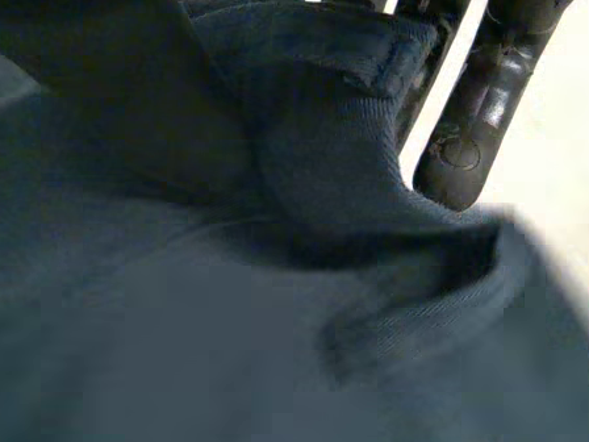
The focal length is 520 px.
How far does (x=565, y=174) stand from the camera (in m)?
0.605

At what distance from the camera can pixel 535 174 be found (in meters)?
0.624

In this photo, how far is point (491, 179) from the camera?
649mm

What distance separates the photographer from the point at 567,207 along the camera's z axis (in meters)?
0.597

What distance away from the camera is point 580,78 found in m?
0.626

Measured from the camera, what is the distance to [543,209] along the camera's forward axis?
608 mm

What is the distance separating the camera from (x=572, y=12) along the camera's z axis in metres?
0.653
